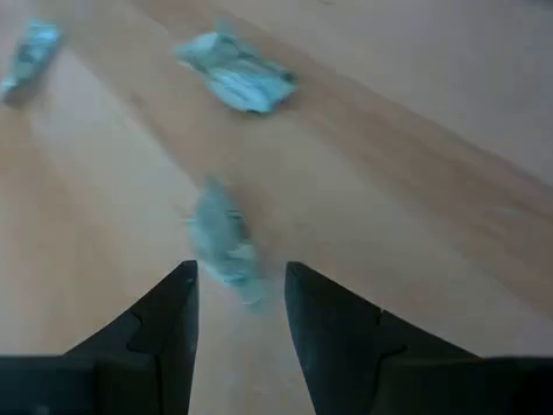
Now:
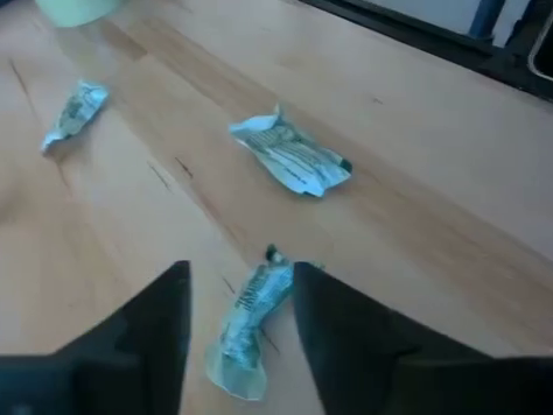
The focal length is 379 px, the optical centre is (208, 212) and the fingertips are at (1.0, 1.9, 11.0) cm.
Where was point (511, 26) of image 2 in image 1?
out of view
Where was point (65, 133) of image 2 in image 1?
[18, 78]
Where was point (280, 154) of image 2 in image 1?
[222, 73]
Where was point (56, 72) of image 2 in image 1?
[5, 14]
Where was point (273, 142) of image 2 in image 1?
[216, 62]
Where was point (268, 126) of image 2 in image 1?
[211, 45]
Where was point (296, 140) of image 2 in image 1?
[239, 57]
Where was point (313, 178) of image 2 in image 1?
[256, 95]
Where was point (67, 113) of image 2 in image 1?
[16, 57]
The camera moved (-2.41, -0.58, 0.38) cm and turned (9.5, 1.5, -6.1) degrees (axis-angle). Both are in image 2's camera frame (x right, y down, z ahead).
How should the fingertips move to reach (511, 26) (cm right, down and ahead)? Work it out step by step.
In image 1: out of view, so can't triangulate
Depth: about 17.5 cm
Right of the camera: about 14.2 cm
Down from the camera: about -8.7 cm
From the fingertips = (right, down, depth) - fingertips = (14.2, -8.7, 17.5) - (1.0, 1.9, 11.0) = (13.2, -10.6, 6.5) cm
If I closed now, would that point be between the fingertips? no
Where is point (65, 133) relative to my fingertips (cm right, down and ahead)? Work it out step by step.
In image 1: (18, 78)
Lens distortion: small
Without the rotation = (18, 78) rotated by (-9.5, -1.5, 6.1) degrees = (26, 125)
Shift in x = 26 - 65 = -39 px
Pixels from centre = 26 - 208 = -182 px
Depth = (focal length * move right - pixels from centre * move ahead) / shift = (379 * (-2.41) - (-182) * 0.38) / (-39) = (-913.39 - (-69.16)) / (-39) = -844.23 / (-39) = 21.6 cm
Right of the camera = (x - centre x) * depth / focal length = (65 - 208) * 21.6 / 379 = -8.1 cm
Down from the camera = (y - centre y) * depth / focal length = (133 - 212) * 21.6 / 379 = -4.5 cm
From the fingertips = (right, down, depth) - fingertips = (-8.1, -4.5, 21.6) - (1.0, 1.9, 11.0) = (-9.1, -6.4, 10.6) cm
If I closed now, would that point be between the fingertips? no
